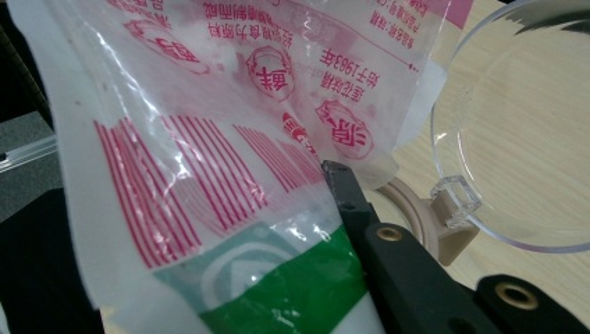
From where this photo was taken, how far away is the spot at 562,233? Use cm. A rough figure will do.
23
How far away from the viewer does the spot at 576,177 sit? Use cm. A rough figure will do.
26
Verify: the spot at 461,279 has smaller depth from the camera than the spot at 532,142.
yes
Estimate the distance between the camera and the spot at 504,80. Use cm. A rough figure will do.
34
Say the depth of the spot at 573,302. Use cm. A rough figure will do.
20
